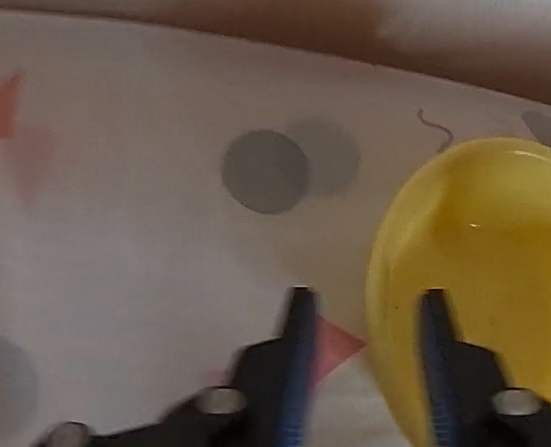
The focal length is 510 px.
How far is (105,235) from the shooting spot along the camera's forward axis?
0.523 ft

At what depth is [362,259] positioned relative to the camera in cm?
17.5

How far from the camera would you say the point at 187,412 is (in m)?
0.08

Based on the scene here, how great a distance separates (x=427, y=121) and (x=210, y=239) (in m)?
0.10

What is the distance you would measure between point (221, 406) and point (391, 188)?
0.12 meters

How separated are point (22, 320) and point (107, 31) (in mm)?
112

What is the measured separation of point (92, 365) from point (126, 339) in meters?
0.01

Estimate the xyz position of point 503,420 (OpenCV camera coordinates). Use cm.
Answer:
(3.5, 3.2, 7.1)

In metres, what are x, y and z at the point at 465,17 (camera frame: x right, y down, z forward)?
(0.085, -0.094, 0.208)

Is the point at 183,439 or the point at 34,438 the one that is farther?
the point at 34,438

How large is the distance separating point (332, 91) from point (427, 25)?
0.06 m

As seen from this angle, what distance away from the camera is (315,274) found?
170mm

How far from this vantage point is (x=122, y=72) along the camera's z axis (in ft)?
0.59

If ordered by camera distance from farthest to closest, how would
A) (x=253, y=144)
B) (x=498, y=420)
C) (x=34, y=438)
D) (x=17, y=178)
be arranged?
(x=253, y=144) > (x=17, y=178) > (x=34, y=438) > (x=498, y=420)

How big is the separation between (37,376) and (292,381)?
0.09 meters

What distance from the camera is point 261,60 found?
0.639 feet

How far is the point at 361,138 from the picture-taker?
0.19 meters

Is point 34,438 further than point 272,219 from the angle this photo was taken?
No

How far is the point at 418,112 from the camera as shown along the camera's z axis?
202 mm

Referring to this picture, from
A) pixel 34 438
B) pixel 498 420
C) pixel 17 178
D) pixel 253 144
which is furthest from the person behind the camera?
pixel 253 144

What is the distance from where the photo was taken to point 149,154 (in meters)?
0.17

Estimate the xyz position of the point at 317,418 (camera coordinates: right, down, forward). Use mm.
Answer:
(11, 62, 154)

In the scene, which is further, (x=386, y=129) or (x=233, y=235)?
(x=386, y=129)
